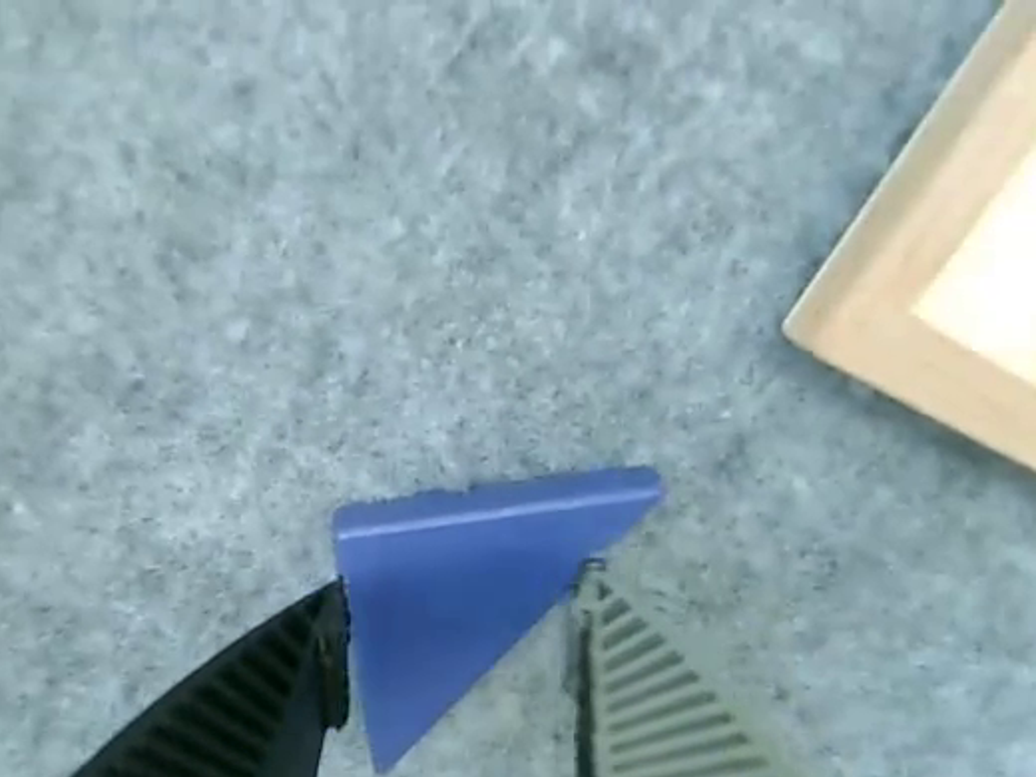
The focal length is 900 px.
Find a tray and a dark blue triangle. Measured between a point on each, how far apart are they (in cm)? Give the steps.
Tray: pixel (899, 281), depth ≈ 11.4 cm
Dark blue triangle: pixel (459, 580), depth ≈ 12.9 cm
Gap in the image plane ≈ 6.7 cm
Depth gap = 12.9 − 11.4 = 1.5 cm
Total distance = √(gap in the image plane² + depth gap²) = √(6.7² + 1.5²) = 6.9 cm
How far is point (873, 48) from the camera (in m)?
0.109
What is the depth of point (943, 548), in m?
0.146
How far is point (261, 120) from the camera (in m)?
0.106
